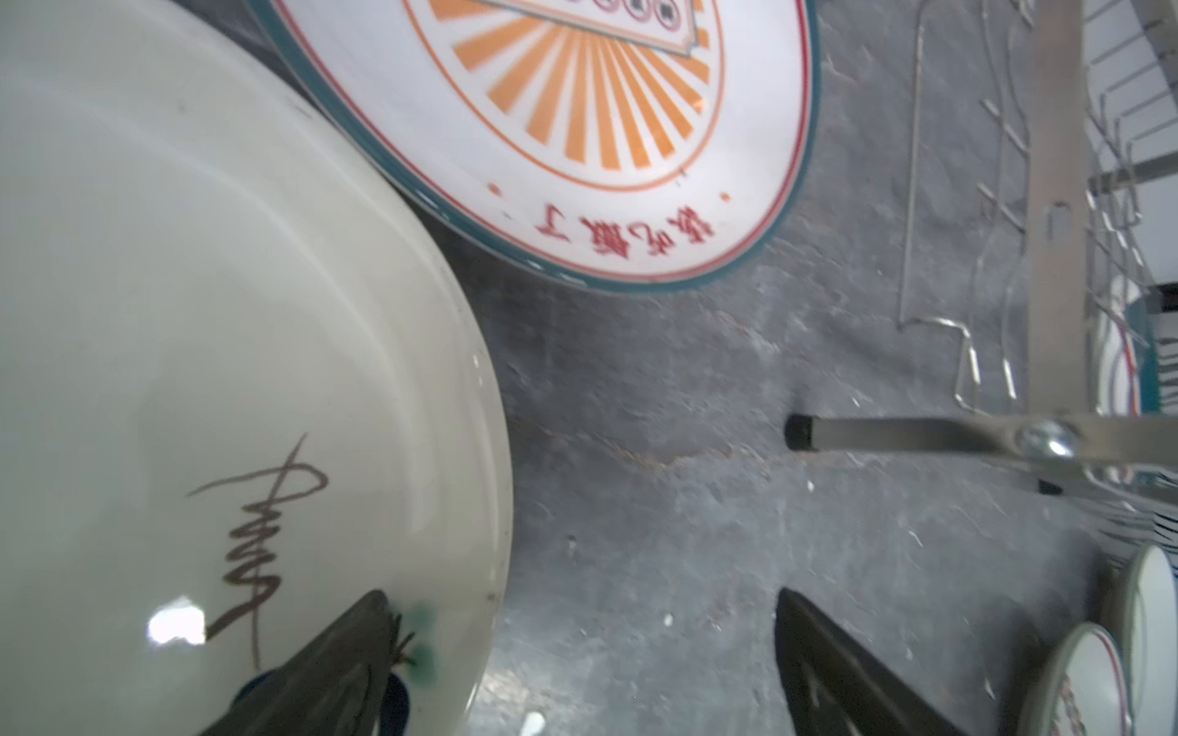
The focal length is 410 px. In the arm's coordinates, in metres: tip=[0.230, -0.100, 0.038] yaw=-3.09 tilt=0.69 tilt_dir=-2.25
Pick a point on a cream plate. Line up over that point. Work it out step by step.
Cream plate: pixel (191, 319)
Where the gripper would land: (523, 554)
Offset right in the image ≈ -0.076 m
Offset up in the image ≈ 0.062 m
Image right, in the arm's axes = (cos(yaw), sin(yaw)) = (cos(-3.09), sin(-3.09)) = (-0.999, -0.052)
Image up, in the arm's axes = (-sin(yaw), cos(yaw)) = (0.052, -0.999)
Move = offset right · image right + offset up · image up = -0.076 · (-0.999, -0.052) + 0.062 · (0.052, -0.999) = (0.079, -0.058) m
Target = tip + move = (0.230, -0.100) + (0.079, -0.058) = (0.309, -0.158) m
Distance to move = √(0.079² + (-0.058)²) = 0.098 m
Lined up to begin with (within 0.02 m)? 0.098 ≥ 0.02, so no
